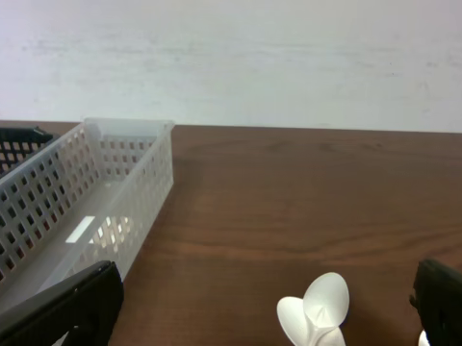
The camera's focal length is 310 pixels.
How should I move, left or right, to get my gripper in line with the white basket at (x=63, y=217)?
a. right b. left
b
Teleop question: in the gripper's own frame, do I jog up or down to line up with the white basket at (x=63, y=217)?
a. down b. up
a
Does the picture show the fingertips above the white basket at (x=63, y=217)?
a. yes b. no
b
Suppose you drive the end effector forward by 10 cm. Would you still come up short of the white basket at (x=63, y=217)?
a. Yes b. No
a
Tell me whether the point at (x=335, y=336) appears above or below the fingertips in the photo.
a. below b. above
a
